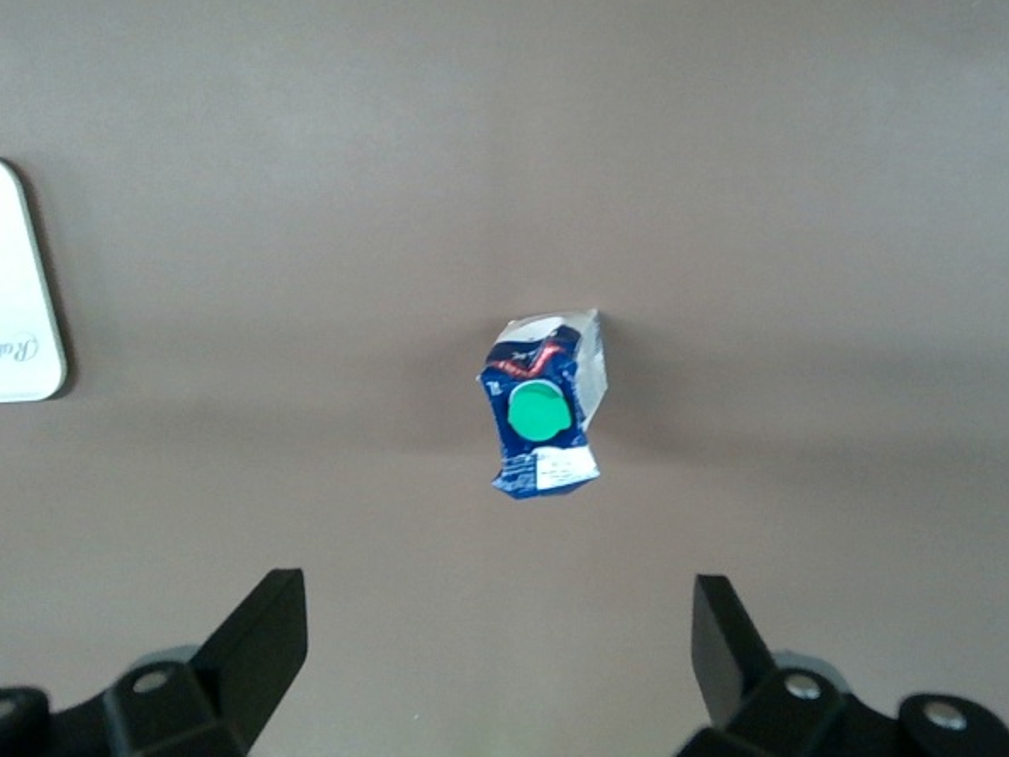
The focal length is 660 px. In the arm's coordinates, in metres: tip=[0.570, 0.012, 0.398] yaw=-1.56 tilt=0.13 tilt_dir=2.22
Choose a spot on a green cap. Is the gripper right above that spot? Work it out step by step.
Green cap: pixel (539, 411)
Spot straight below the gripper: (568, 377)
Error right in the image ≈ -0.016 m
Error up in the image ≈ -0.019 m
Image right, in the arm's axes = (cos(yaw), sin(yaw)) = (cos(-1.56), sin(-1.56)) = (0.011, -1.000)
Image up, in the arm's axes = (-sin(yaw), cos(yaw)) = (1.000, 0.011)
Move = error right × image right + error up × image up = -0.016 × (0.011, -1.000) + (-0.019) × (1.000, 0.011) = (-0.019, 0.016) m
Goal = tip + move = (0.570, 0.012) + (-0.019, 0.016) = (0.551, 0.028) m
Length of the move = √((-0.019)² + 0.016²) = 0.025 m
Lined up (within 0.02 m)? 0.025 ≥ 0.02, so no
